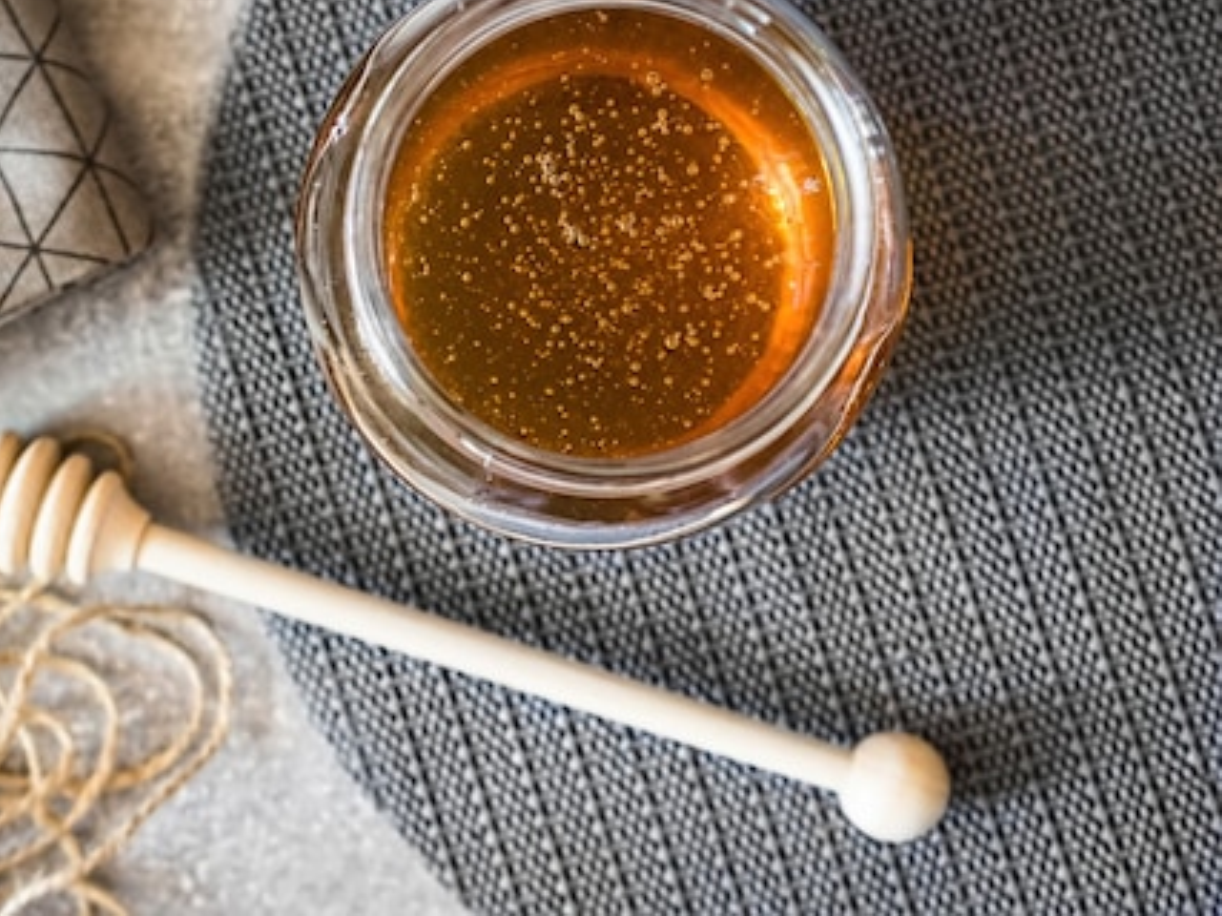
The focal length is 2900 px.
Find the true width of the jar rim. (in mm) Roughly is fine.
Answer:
Best guess: 79 mm.
